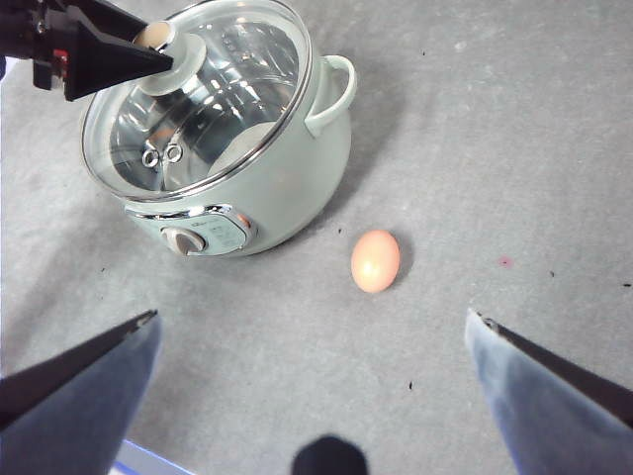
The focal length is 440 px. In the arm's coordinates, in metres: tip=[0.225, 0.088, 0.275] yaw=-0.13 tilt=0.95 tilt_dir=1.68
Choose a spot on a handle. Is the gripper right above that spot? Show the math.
Handle: at (335, 94)
Spot straight below the gripper: (426, 435)
Gap right in the image ≈ -0.036 m
Gap up in the image ≈ 0.261 m
Image right, in the arm's axes = (cos(yaw), sin(yaw)) = (cos(-0.13), sin(-0.13)) = (0.992, -0.130)
Image up, in the arm's axes = (-sin(yaw), cos(yaw)) = (0.130, 0.992)
Move = gap right × image right + gap up × image up = -0.036 × (0.992, -0.130) + 0.261 × (0.130, 0.992) = (-0.002, 0.264) m
Goal = tip + move = (0.225, 0.088) + (-0.002, 0.264) = (0.223, 0.352) m
Distance to move = √((-0.002)² + 0.264²) = 0.264 m
Lined up (within 0.02 m)? 0.264 ≥ 0.02, so no
